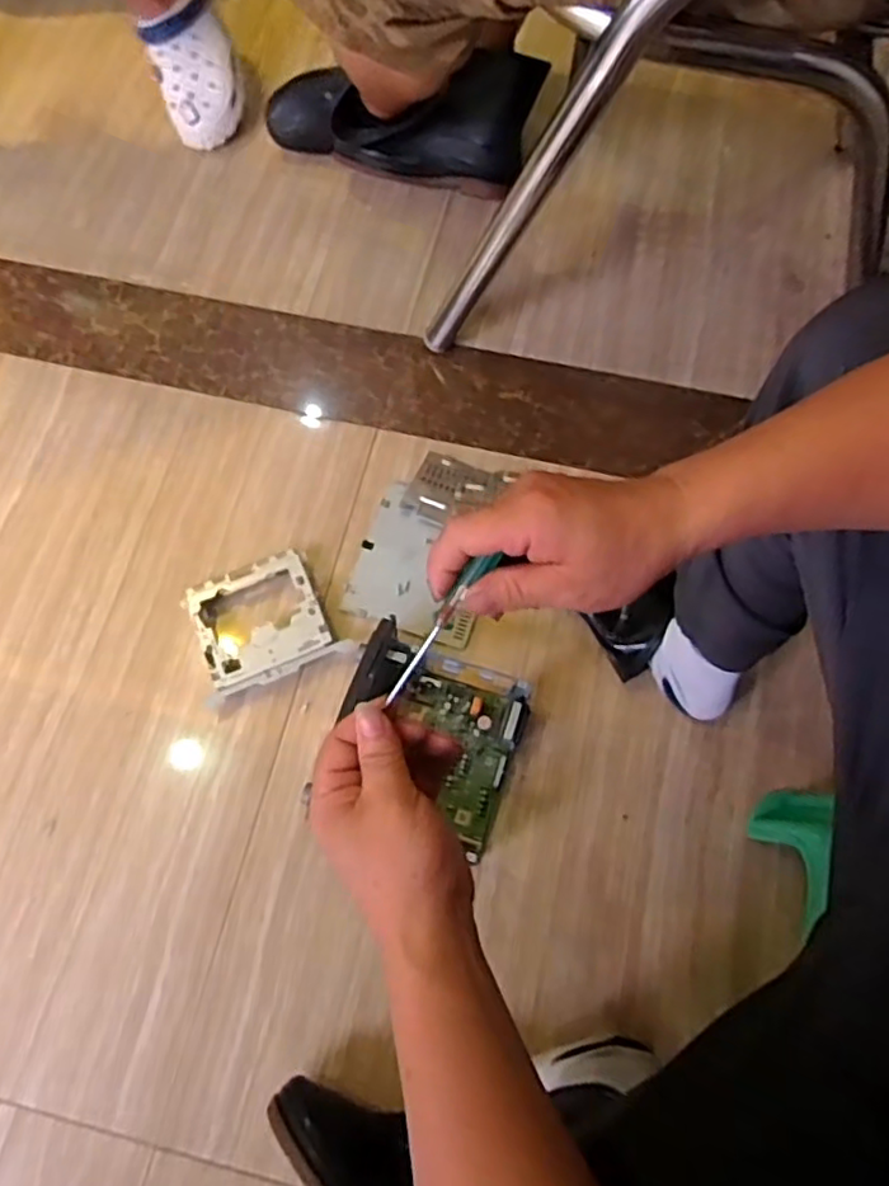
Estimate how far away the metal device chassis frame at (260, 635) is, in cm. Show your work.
Endpoints: (216, 698), (358, 644)
Real size ≈ 17.4 cm
Apparent size = √((358 − 216)² + (698 − 644)²) = 152 px
Focal length ≈ 760 px
Distance from the camera = focal length × real size ÷ apparent size = 760 × 17.4 ÷ 152 = 87.0 cm
